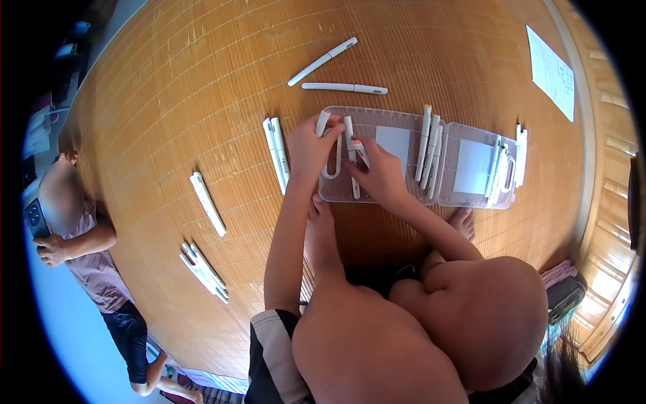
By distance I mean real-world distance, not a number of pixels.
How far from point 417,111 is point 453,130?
0.081 metres

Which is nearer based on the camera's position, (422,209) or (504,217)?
(422,209)

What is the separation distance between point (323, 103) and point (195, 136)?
0.240 metres

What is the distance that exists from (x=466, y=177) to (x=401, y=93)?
0.203m

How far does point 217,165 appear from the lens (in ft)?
1.071

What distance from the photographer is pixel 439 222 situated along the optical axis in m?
0.269

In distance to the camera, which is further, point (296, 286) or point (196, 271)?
point (196, 271)

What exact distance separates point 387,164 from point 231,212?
291 millimetres

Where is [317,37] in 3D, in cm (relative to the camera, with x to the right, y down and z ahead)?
(-2.3, -27.4, 25.4)

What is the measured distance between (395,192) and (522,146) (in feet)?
1.197

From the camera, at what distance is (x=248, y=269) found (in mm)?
404

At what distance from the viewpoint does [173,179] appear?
1.093 feet

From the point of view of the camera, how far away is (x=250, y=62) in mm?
264

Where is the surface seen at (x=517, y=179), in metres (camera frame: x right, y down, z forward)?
(0.434, -0.058, 0.328)

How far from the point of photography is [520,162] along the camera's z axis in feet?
1.024

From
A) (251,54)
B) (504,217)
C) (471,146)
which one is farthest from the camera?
(504,217)

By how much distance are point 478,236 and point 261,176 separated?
0.480 meters

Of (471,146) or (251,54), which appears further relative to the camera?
(471,146)

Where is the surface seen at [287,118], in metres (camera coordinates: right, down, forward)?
(-0.071, -0.140, 0.309)

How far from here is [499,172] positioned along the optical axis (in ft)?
1.026

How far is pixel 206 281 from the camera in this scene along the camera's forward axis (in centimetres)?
42.1

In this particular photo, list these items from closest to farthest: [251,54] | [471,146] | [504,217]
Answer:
[251,54], [471,146], [504,217]

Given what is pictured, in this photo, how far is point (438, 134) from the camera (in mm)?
297
